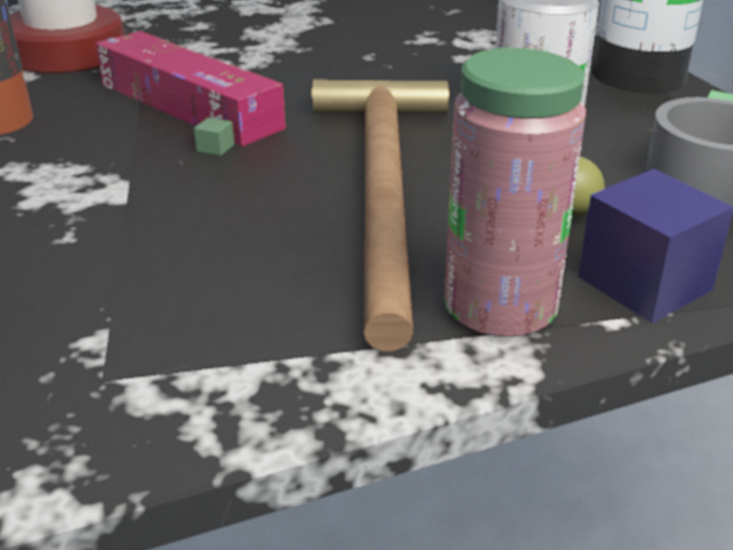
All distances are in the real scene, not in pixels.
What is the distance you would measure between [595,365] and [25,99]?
49.2 cm

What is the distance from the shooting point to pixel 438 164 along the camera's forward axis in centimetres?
62.8

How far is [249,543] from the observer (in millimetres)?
1209

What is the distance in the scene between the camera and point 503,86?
1.241ft

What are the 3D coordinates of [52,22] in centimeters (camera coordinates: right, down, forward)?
(-27.7, -22.4, 77.0)

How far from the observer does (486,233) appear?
41.8 cm

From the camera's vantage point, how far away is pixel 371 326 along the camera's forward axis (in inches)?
17.24

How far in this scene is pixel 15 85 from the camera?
66.7cm

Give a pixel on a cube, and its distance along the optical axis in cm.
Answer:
[654,244], 44.4 cm

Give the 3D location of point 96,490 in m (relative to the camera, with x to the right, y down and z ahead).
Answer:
(-0.114, 0.091, 0.376)

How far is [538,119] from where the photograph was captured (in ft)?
1.26

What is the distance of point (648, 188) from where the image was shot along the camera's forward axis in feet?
1.57
